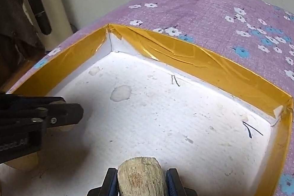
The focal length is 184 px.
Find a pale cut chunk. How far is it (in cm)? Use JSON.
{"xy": [142, 184], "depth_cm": 9.4}
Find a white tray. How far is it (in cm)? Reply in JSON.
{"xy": [171, 118], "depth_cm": 16.2}
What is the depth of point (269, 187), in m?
0.088
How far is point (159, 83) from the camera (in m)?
0.187
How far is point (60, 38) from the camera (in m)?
1.540
